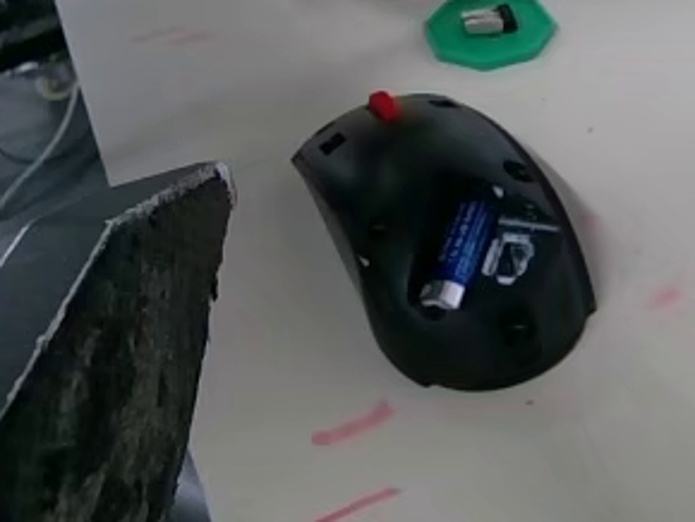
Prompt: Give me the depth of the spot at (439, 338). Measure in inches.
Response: 9.0 inches

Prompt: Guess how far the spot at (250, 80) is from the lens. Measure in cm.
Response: 33.5 centimeters

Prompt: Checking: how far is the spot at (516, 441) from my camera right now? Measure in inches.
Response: 8.6 inches

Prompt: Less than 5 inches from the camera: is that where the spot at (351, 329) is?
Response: no

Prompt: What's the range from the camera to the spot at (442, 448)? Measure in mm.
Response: 221 millimeters

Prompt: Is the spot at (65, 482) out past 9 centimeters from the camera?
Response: no

